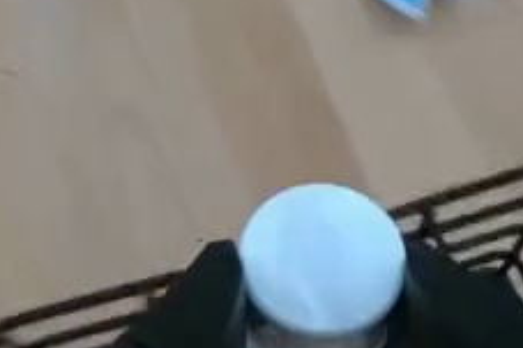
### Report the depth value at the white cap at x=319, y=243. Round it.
about 10 centimetres

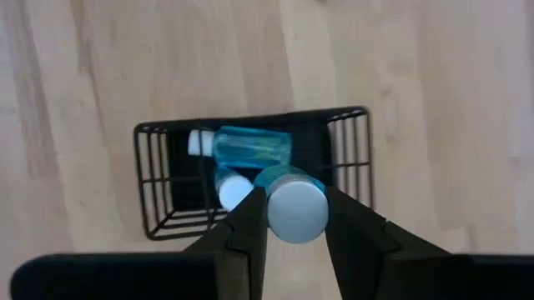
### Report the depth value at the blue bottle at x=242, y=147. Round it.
about 24 centimetres

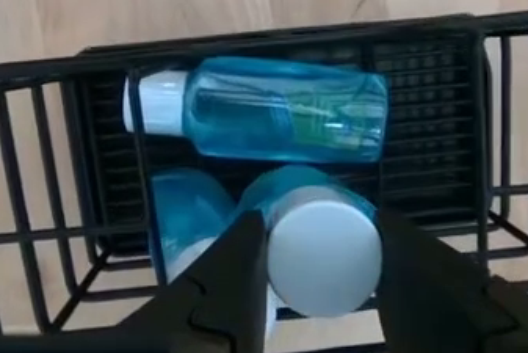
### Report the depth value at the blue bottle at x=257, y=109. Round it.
about 17 centimetres

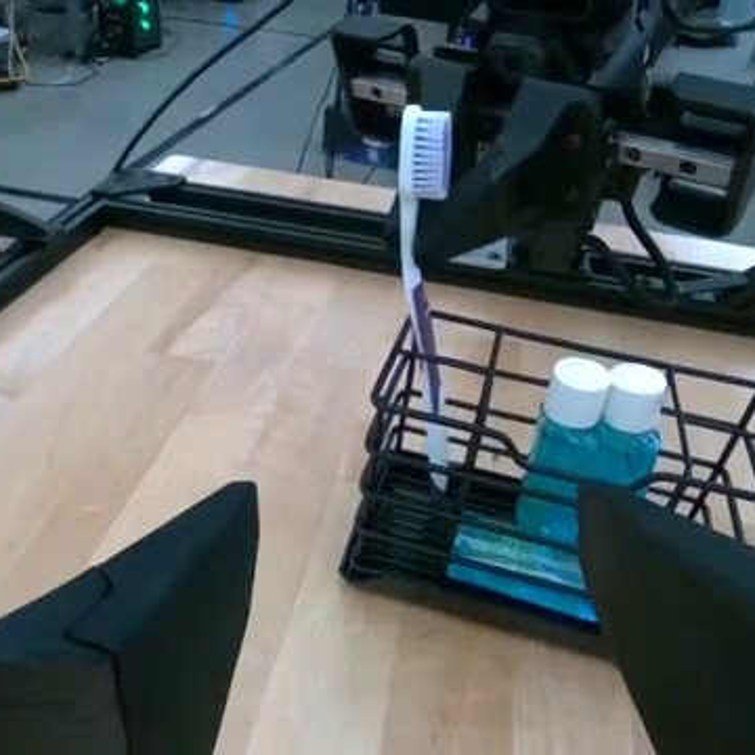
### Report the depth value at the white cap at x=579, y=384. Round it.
about 26 centimetres

